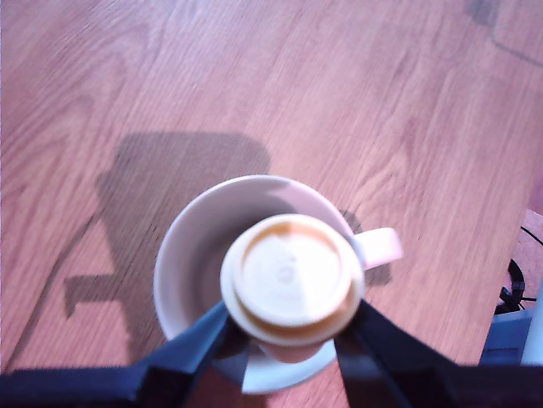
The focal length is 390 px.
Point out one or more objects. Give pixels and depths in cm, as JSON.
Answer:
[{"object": "capsule", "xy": [293, 281], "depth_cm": 8.9}]

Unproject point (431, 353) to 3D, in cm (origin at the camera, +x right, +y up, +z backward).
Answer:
(3.5, -3.2, -8.4)

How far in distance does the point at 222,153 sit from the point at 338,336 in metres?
0.160

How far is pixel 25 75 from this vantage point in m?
0.251

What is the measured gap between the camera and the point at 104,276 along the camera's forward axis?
22.1cm

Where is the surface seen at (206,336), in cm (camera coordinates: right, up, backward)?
(-1.5, -3.2, -9.3)

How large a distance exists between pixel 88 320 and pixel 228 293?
6.19 inches

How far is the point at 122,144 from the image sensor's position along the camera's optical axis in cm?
24.3

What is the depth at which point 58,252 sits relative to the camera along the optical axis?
8.75 inches

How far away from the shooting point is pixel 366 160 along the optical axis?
25.3 centimetres

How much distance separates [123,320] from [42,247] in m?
0.063

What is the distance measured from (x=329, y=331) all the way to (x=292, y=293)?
1.2cm

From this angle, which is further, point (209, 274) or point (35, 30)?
point (35, 30)

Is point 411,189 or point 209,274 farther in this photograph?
point 411,189

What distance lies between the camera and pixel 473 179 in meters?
0.254

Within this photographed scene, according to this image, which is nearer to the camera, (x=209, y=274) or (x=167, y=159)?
(x=209, y=274)

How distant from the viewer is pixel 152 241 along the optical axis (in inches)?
8.97

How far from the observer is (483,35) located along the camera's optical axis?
28.7cm
